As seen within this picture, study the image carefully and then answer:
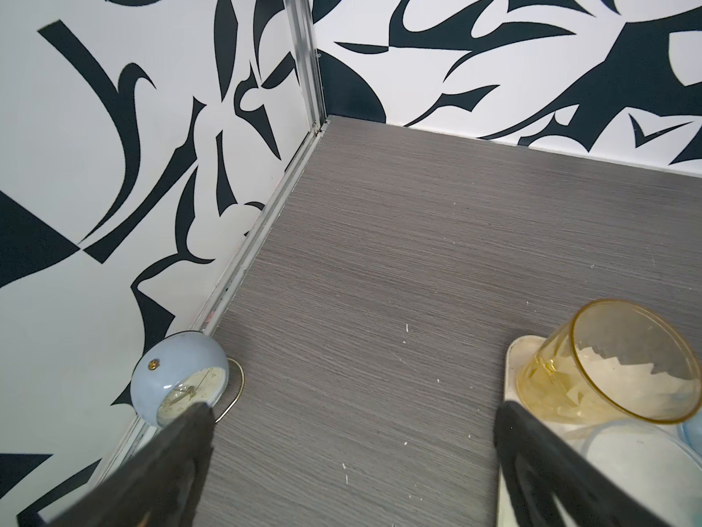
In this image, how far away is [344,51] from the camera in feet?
1.688

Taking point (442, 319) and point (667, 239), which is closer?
point (442, 319)

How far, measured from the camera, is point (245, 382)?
0.354 metres

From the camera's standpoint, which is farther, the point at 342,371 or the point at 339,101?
the point at 339,101

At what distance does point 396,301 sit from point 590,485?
1.075 ft

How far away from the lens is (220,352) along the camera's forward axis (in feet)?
1.028

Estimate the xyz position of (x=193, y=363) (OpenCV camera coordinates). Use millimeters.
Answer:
(-153, 90, 286)

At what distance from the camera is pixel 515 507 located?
8.9 cm

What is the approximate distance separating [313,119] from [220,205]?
287 mm

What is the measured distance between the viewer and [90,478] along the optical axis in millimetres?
344

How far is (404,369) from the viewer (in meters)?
0.351

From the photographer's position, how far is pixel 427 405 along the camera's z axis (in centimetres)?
33.2

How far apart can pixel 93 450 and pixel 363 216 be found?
43.8cm

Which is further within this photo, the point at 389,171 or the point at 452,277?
the point at 389,171

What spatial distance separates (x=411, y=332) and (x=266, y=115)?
1.298 ft

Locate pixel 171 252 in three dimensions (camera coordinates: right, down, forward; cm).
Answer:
(-23.1, -1.4, 37.6)

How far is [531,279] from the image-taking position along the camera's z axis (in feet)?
1.312

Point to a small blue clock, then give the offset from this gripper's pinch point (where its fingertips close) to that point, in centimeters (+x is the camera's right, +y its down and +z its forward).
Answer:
[179,383], offset (-16.0, 5.7, 18.0)
